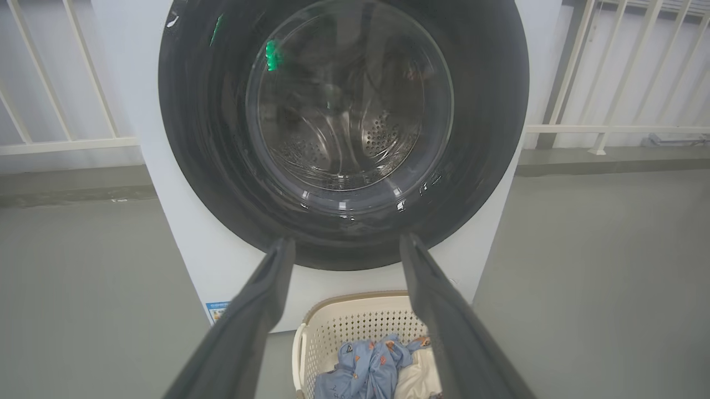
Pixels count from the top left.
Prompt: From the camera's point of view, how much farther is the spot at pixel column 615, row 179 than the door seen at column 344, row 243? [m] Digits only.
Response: 0.908

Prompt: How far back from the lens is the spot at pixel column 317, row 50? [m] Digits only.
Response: 0.360

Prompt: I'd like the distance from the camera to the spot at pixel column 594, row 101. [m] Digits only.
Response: 1.405

